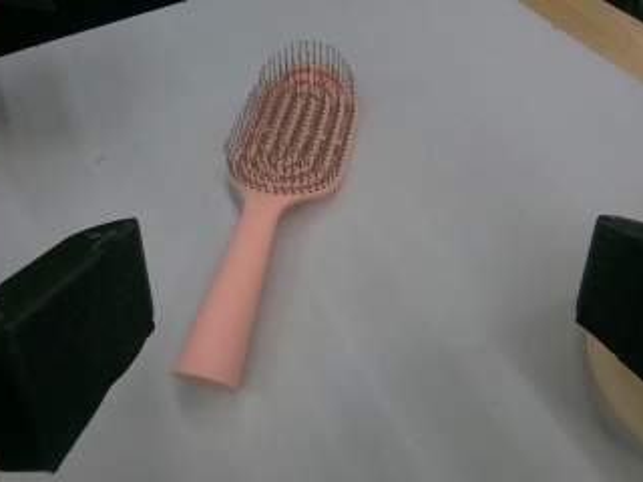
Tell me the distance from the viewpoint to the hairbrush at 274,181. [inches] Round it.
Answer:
Looks like 10in.
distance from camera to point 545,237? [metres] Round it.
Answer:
About 0.25m.
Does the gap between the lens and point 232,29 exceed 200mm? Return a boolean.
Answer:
true
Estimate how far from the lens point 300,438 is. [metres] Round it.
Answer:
Depth: 0.20m.
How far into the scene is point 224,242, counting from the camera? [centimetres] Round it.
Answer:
I'd say 25cm.
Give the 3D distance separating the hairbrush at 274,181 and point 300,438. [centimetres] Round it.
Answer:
Just about 14cm.
